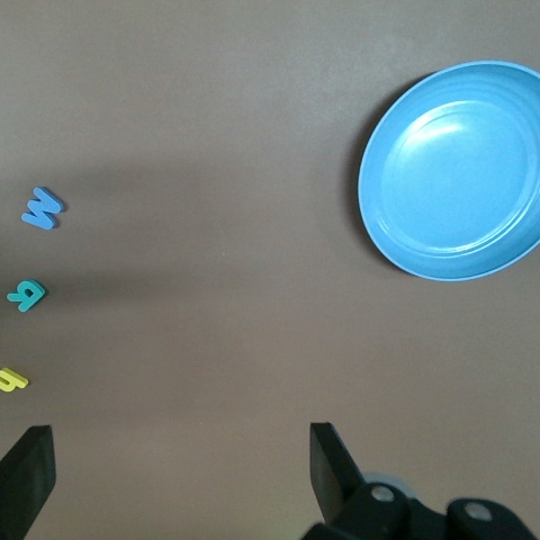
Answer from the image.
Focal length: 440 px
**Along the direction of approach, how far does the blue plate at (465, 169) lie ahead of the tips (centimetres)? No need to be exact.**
Around 26 cm to go.

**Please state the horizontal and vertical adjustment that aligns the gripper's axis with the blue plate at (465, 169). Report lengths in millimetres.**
Move 255 mm right and 128 mm up.

